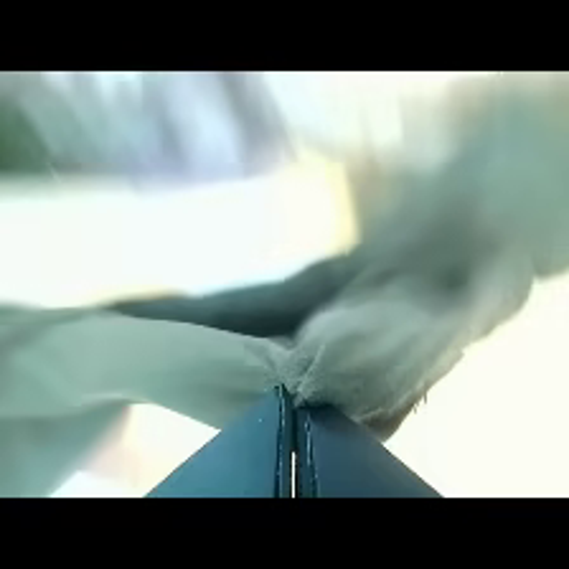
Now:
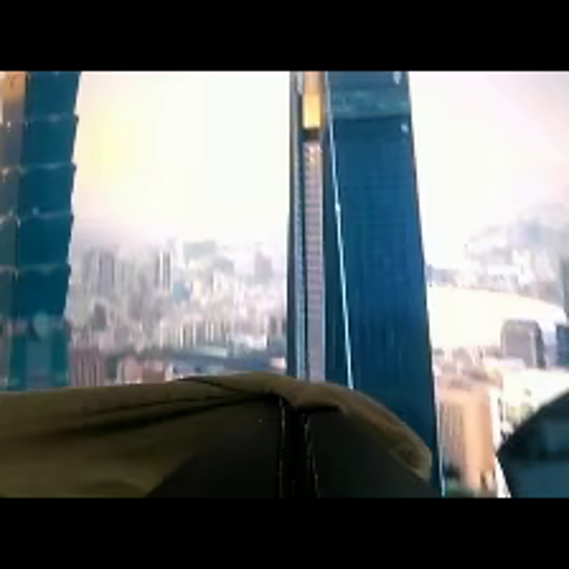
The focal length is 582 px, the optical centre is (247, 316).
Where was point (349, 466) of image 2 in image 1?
on the gripper
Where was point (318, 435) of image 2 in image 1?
on the gripper
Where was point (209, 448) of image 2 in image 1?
on the gripper
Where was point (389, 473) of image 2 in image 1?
on the gripper
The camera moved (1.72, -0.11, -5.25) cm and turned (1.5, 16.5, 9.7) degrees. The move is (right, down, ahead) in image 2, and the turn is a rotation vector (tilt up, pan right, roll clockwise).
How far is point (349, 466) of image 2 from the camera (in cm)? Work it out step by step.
In image 1: it moves with the camera, so can't triangulate
Depth ≈ 11.1 cm
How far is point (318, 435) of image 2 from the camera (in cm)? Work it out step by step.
In image 1: it moves with the camera, so can't triangulate
Depth ≈ 12.9 cm
